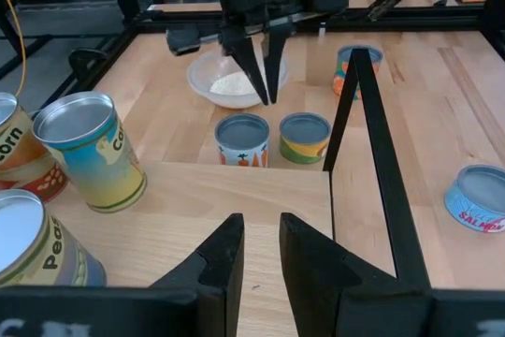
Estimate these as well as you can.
### To reach the blue-and-yellow can at <78, 126>, does the silver-topped can at <487, 192> need to go left or right, judging by the image?
left

### Quick check: if the gripper pushes 10 cm straight ahead, do the fingertips go beyond the blue-and-yellow can at <78, 126>?
nope

### Toward the silver-topped can at <487, 192> in the image: is the blue-and-yellow can at <78, 126> moved up or down?
down

